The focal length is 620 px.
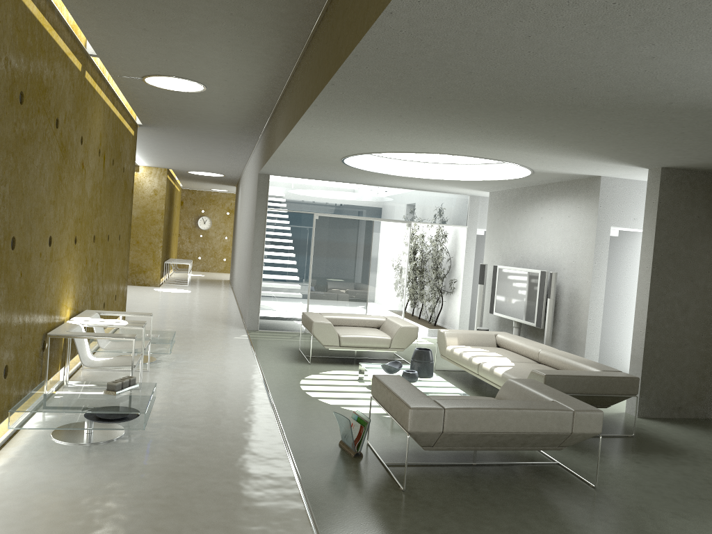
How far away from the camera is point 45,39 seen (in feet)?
15.4

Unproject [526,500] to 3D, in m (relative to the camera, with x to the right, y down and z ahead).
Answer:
(1.15, 1.57, 4.16)

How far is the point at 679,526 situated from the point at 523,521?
1031mm

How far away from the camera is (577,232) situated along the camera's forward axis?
26.2 ft

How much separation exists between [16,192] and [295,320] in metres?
6.85

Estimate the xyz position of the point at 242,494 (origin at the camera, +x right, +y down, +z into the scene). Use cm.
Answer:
(-72, 144, 390)

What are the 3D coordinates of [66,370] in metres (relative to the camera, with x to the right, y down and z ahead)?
(-2.82, 1.01, 6.01)

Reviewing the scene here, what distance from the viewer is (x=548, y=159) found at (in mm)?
6651

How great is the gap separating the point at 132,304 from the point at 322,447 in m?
9.09

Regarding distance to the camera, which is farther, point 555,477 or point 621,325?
point 621,325

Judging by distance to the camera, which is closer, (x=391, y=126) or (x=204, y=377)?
(x=391, y=126)

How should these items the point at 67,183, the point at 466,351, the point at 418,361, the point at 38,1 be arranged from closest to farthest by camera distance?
the point at 38,1 < the point at 67,183 < the point at 418,361 < the point at 466,351

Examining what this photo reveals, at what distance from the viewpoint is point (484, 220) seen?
11.6m

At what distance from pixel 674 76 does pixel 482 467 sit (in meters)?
3.01

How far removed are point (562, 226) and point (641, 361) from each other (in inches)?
91.7

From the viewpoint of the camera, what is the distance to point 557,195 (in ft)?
28.0

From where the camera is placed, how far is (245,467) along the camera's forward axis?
14.3 feet

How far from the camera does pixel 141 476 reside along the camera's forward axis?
4.05 meters

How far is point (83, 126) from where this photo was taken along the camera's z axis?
623cm

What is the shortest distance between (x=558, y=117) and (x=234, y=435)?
140 inches

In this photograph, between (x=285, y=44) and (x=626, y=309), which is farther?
(x=626, y=309)

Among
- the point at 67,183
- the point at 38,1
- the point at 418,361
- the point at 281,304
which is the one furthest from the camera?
the point at 281,304

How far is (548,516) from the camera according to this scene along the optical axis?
12.9 feet
